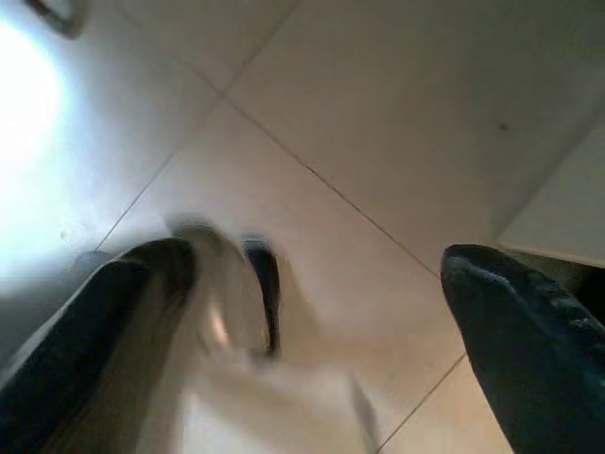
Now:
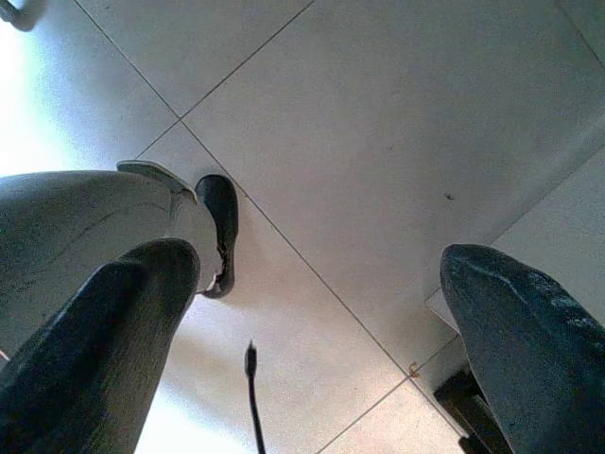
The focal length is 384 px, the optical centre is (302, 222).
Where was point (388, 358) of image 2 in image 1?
hidden
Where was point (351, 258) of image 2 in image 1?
[410, 206]
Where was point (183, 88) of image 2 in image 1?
[222, 64]
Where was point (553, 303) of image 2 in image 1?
on the gripper
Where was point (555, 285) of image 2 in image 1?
on the gripper
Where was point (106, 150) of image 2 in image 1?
[157, 136]
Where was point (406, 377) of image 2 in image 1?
hidden
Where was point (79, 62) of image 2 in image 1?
[124, 58]
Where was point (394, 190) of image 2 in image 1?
[443, 129]
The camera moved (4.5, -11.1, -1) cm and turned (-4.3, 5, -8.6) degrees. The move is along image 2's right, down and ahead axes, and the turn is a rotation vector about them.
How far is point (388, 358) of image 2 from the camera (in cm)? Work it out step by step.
In image 1: hidden, so can't triangulate
Depth by eye ≈ 66.7 cm
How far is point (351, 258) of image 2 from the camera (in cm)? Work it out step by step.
In image 1: (410, 206)
Lens distortion: small
Corrected for the turn = (410, 206) rotated by (4.3, -5, 8.6) degrees = (378, 191)
Disparity in y = 191 − 258 = -67 px
Pixels from centre = 191 − 222 = -31 px
Depth = (focal length × move down − pixels from centre × move ahead) ÷ disparity = (384 × (-11.1) − (-31) × (-1)) ÷ (-67) = (-4262.4 − 31) ÷ (-67) = -4293.4 ÷ (-67) = 64.1 cm
